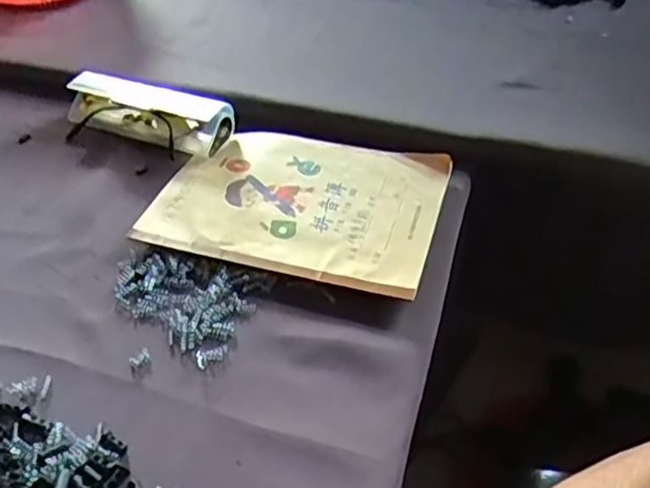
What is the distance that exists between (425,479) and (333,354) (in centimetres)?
41.9

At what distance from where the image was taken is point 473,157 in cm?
53.1

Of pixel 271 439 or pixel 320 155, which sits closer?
pixel 271 439

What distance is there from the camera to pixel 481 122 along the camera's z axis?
0.676 m

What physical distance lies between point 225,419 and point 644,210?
367 millimetres

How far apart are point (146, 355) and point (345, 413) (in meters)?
0.129

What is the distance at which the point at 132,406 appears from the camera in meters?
0.381

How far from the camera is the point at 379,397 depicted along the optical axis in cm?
38.5

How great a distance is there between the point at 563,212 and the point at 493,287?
0.158 metres

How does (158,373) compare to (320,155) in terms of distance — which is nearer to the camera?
(158,373)

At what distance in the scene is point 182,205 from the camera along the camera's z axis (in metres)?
0.487

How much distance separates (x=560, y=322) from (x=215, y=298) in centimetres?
43.4

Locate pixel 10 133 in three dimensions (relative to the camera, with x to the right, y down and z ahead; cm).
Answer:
(-28.7, -10.0, 58.3)

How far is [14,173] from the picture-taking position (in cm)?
53.9

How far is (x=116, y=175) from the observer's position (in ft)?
1.760

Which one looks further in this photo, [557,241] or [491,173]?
[557,241]

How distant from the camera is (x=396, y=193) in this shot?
49.5 centimetres

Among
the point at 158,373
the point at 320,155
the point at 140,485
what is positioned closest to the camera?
the point at 140,485

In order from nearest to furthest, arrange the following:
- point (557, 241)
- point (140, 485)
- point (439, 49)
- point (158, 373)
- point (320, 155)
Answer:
1. point (140, 485)
2. point (158, 373)
3. point (320, 155)
4. point (557, 241)
5. point (439, 49)

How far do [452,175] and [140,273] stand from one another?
251mm

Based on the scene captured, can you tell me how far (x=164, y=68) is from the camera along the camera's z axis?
0.633 metres

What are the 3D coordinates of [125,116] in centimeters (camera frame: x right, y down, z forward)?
(-17.6, -11.2, 56.8)

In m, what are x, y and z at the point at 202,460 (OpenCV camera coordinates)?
(-0.068, 0.119, 0.357)
